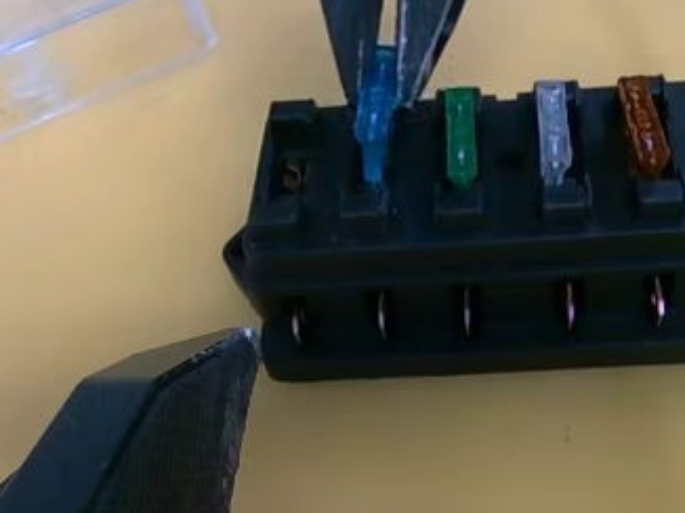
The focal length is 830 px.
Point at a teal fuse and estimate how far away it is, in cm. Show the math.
Pixel: (377, 122)
Endpoints: (367, 181), (382, 47)
Apparent span = √((382 − 367)² + (181 − 47)²) = 135 px
Real span ≈ 2.2 cm
Distance from the camera = focal length × real span ÷ apparent span = 830 × 2.2 ÷ 135 = 13.5 cm
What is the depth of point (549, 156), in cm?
13.7
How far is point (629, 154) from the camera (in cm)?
13.9
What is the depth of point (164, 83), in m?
0.202
